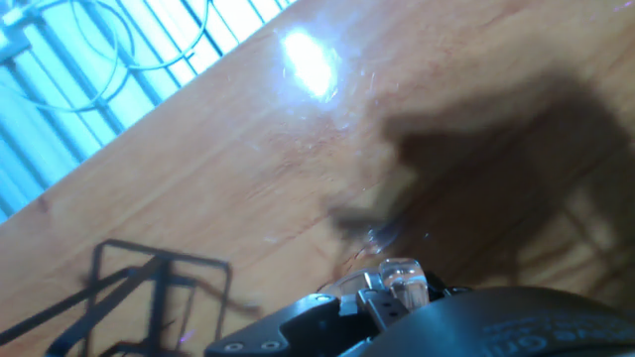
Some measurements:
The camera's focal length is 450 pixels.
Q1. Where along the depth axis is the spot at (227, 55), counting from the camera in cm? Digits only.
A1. 38.6

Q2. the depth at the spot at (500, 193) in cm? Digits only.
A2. 39.7

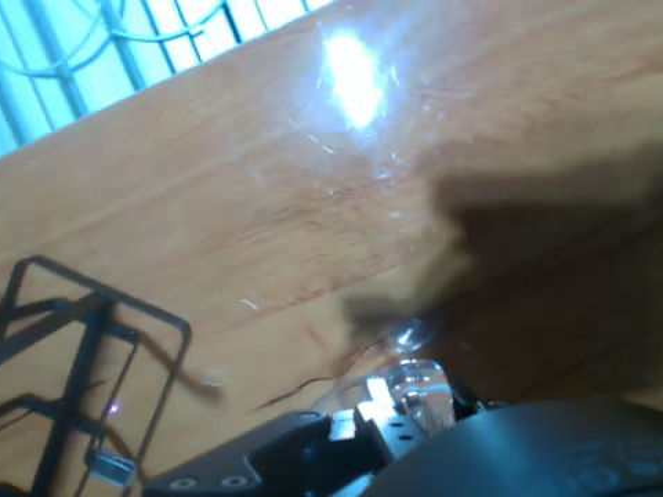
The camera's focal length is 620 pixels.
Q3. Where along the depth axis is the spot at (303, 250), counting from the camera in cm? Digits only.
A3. 40.3

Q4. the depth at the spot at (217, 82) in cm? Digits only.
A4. 39.0

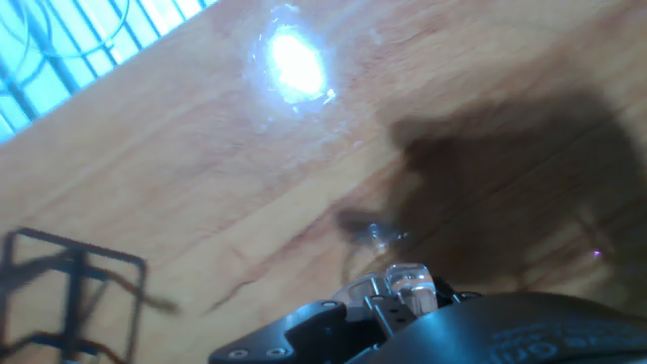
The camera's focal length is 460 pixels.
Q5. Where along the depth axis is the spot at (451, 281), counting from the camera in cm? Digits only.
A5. 42.5

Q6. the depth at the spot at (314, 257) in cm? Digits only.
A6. 42.1

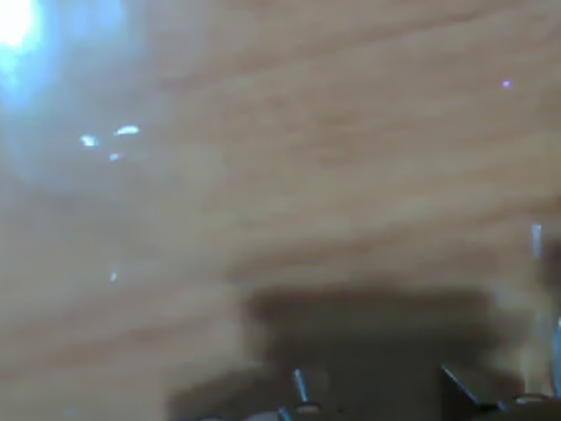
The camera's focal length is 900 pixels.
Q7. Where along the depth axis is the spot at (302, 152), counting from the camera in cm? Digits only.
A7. 35.9

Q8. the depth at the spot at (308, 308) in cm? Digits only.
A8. 36.4

